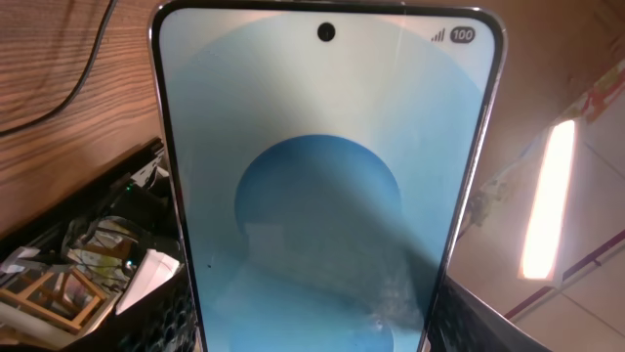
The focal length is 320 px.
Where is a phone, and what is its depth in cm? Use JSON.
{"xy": [326, 96], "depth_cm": 6.8}
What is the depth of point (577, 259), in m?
2.086
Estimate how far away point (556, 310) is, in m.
2.145
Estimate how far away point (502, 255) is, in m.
2.423
